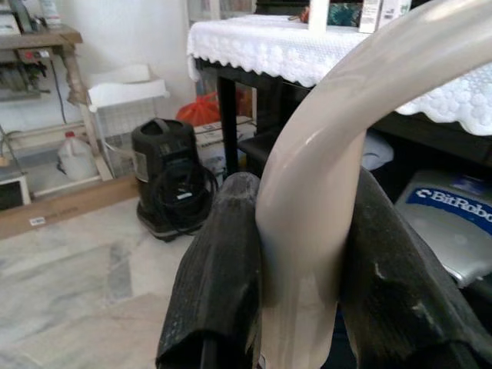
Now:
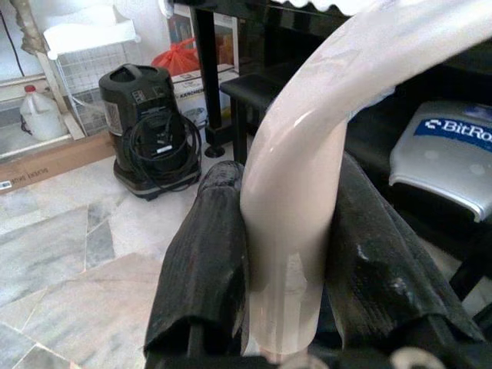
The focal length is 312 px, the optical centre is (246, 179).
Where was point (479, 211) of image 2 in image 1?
[461, 279]
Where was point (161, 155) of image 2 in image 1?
[181, 201]
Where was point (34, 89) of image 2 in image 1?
[73, 135]
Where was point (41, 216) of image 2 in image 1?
[67, 252]
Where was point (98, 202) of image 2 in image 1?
[120, 241]
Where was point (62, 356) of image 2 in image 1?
out of view
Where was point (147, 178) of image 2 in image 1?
[166, 222]
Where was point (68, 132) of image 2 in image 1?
[98, 174]
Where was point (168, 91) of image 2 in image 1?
[191, 144]
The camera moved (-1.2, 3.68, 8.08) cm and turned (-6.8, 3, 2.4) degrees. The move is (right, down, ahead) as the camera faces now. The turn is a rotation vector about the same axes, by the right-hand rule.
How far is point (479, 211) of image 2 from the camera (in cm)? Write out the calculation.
Match in image 1: (461, 279)
Lens distortion: small
With the camera's turn undone = (461, 279) rotated by (6.8, -3, -2.4) degrees = (435, 229)
Shift in x = 435 - 479 = -44 px
Pixels from centre = 435 - 246 = 189 px
Depth = (focal length · move right - pixels from centre · move ahead) / shift = (312 · (-1.2) - 189 · 8.08) / (-44) = (-374.4 - 1527.12) / (-44) = -1901.52 / (-44) = 43.2 cm
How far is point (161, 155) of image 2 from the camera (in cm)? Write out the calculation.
Match in image 1: (181, 201)
Lens distortion: small
With the camera's turn undone = (181, 201) rotated by (6.8, -3, -2.4) degrees = (164, 167)
Shift in y = 167 - 155 = 12 px
Pixels from centre = 167 - 179 = -12 px
Depth = (focal length · move down - pixels from centre · move ahead) / shift = (312 · 3.68 - (-12) · 8.08) / 12 = (1148.16 - (-96.96)) / 12 = 1245.12 / 12 = 103.8 cm
